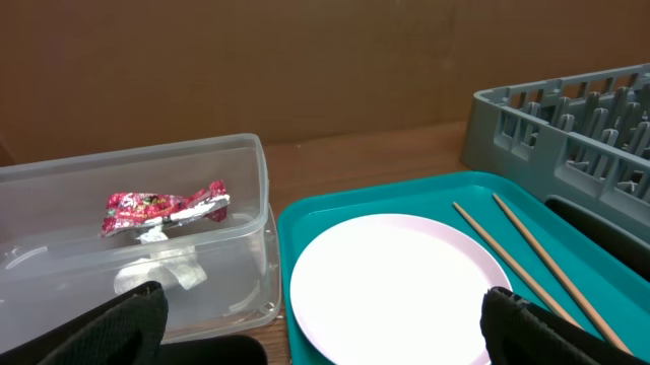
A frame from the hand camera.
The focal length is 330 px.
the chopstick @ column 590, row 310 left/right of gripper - Right
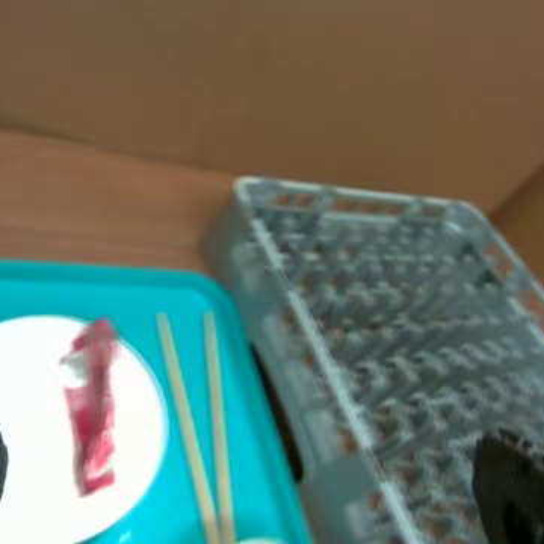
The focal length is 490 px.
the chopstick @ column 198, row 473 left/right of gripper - Left
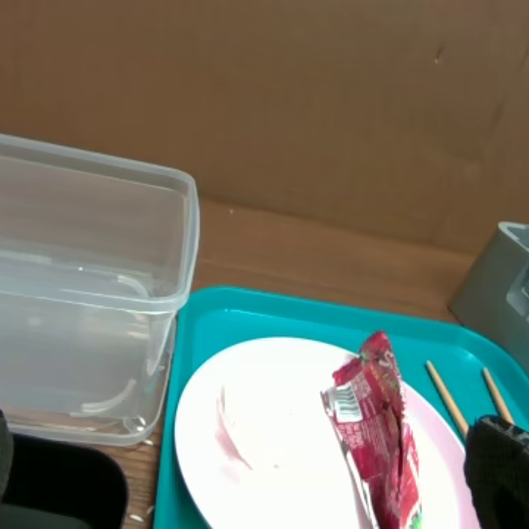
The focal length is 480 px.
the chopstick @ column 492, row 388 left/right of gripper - Right
